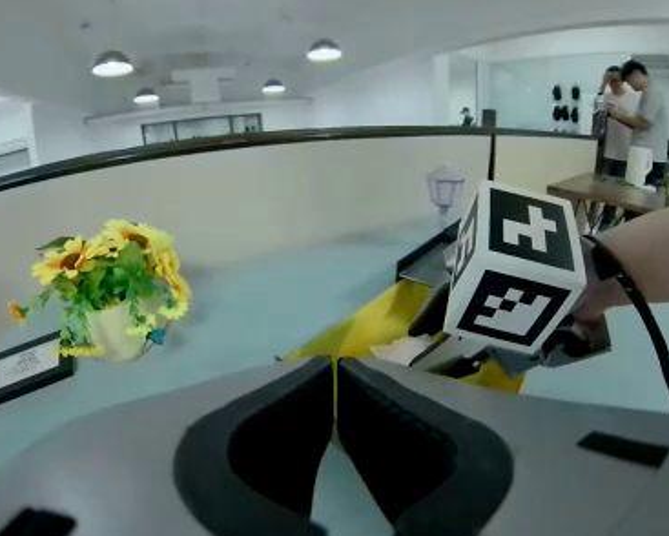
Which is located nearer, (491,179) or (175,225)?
(175,225)

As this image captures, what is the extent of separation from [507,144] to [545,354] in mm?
1075

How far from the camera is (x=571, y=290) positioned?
123mm

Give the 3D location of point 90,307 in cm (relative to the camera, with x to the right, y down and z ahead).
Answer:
(-30.0, 6.0, 27.7)

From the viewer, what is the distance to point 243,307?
43.8 centimetres

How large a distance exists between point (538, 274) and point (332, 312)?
1.053 feet

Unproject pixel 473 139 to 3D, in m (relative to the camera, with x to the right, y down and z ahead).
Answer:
(0.480, -0.426, 0.814)

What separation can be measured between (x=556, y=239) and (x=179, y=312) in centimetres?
38.9

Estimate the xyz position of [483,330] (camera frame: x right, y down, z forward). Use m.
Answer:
(0.093, 0.042, 0.163)

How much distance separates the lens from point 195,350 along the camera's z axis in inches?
13.75

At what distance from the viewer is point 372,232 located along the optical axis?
0.714 meters

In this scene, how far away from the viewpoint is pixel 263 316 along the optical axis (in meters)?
0.417

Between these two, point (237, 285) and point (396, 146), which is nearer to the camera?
point (237, 285)

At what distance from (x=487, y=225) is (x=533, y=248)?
0.029 metres

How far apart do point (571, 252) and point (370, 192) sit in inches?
23.57

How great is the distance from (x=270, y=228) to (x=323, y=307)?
25.8 centimetres

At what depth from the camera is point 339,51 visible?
135.98 inches

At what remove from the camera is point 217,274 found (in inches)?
21.25

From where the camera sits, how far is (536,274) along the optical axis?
4.98 inches

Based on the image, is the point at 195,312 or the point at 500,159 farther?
the point at 500,159

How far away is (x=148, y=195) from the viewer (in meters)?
0.452

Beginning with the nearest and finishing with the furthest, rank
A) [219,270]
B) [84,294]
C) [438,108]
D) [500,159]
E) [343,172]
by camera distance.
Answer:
1. [84,294]
2. [219,270]
3. [343,172]
4. [500,159]
5. [438,108]

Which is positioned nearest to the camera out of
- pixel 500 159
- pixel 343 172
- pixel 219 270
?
pixel 219 270
